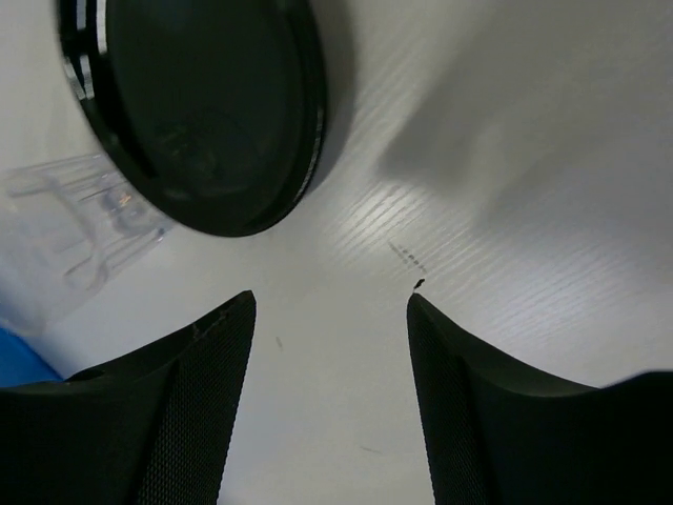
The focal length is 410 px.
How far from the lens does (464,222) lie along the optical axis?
16.9 cm

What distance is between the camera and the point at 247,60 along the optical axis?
0.531ft

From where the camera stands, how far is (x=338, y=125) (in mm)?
174

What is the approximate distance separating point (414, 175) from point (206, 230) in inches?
4.47

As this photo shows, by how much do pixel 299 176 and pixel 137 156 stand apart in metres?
0.099

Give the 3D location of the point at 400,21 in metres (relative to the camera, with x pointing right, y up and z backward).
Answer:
(0.019, 0.080, -0.144)

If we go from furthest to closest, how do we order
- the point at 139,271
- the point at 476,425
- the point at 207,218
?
the point at 139,271 > the point at 207,218 > the point at 476,425

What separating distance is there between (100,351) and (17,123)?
22.4cm

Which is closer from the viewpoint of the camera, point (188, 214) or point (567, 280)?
point (567, 280)

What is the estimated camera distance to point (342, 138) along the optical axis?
17.6cm

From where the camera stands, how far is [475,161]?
0.155 m

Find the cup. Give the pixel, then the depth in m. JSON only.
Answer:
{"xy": [84, 210], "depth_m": 0.271}

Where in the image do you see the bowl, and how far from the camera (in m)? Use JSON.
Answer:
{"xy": [200, 105], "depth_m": 0.183}

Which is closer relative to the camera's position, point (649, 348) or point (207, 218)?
point (649, 348)

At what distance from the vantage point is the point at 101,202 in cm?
27.5

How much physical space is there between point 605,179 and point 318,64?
10.9cm

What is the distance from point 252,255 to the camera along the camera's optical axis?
23.6cm

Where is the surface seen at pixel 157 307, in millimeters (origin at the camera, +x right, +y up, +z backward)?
(-143, -44, -312)

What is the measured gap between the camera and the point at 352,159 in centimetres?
17.8
